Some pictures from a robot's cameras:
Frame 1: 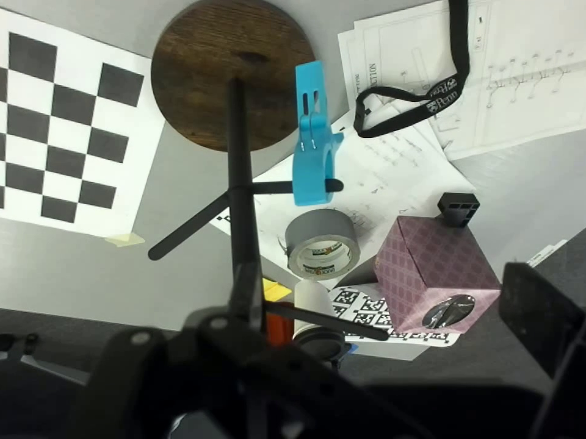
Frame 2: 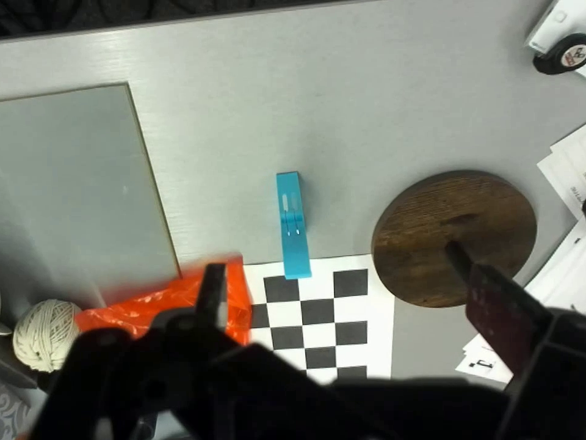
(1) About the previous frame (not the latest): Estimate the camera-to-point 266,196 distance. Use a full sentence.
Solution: Relative to the camera, point 266,196 sits at a depth of 580mm.
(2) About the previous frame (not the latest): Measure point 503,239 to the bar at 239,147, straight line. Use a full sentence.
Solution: distance from point 503,239 to the bar at 239,147 is roughly 508mm
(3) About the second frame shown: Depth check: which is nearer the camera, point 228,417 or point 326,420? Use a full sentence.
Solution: Of point 228,417 and point 326,420, the camera is closer to point 326,420.
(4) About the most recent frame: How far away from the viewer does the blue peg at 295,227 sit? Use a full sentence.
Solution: The blue peg at 295,227 is at a depth of 406mm.
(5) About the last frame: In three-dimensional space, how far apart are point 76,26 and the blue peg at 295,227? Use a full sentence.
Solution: The distance separating point 76,26 and the blue peg at 295,227 is roughly 981mm.
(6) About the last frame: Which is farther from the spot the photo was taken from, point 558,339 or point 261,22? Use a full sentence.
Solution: Of point 558,339 and point 261,22, the more distant from the viewpoint is point 261,22.
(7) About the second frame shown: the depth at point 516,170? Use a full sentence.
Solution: Looking through the camera, point 516,170 is about 458mm away.
